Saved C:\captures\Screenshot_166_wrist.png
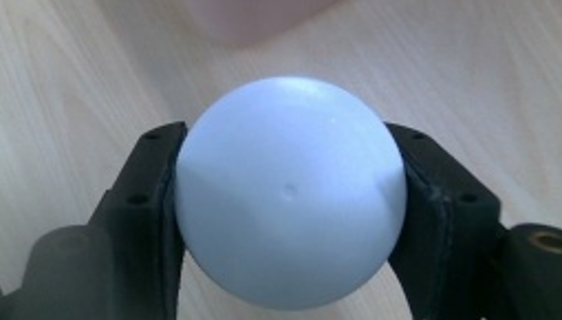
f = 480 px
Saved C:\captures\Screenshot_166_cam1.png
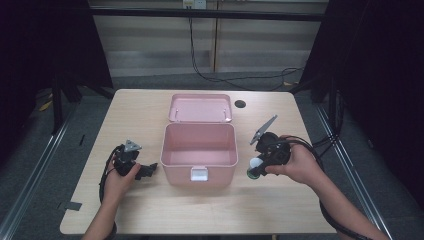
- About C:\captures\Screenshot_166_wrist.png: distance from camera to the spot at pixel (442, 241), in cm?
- Roughly 7.7 cm.
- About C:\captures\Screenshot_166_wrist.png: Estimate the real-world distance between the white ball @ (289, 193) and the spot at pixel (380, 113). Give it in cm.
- 15.0 cm or so.
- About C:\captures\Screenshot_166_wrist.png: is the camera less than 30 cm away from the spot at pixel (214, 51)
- Yes.
